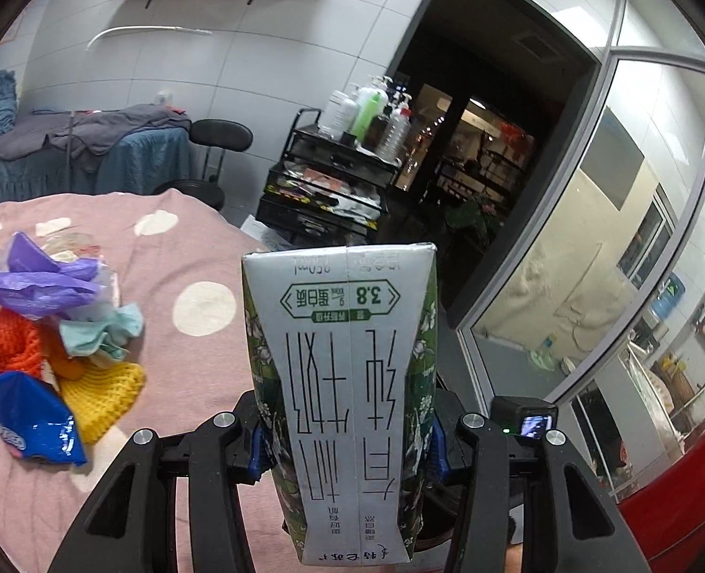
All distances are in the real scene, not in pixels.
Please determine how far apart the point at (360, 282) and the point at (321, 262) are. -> 1.0 cm.
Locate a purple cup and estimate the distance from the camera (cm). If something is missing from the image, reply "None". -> None
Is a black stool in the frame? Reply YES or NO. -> YES.
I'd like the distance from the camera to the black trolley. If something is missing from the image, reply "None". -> 79.1 cm.
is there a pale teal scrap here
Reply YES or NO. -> YES.
